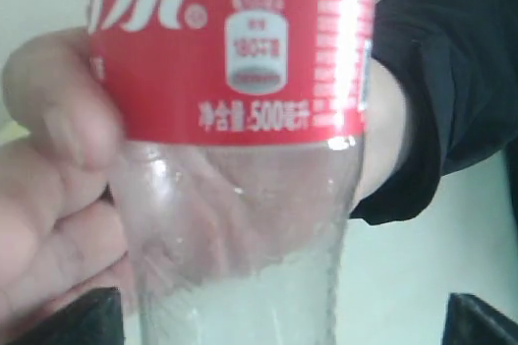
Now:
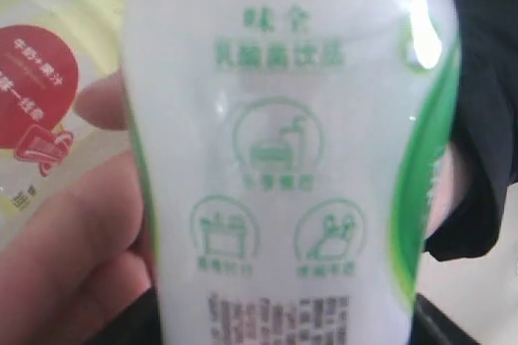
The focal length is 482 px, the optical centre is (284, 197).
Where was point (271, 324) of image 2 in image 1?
out of view
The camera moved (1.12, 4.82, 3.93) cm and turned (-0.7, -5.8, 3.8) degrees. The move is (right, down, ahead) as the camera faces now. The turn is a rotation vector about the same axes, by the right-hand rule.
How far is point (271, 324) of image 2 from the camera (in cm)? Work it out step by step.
Match in image 1: out of view, so can't triangulate
Depth ≈ 7.8 cm
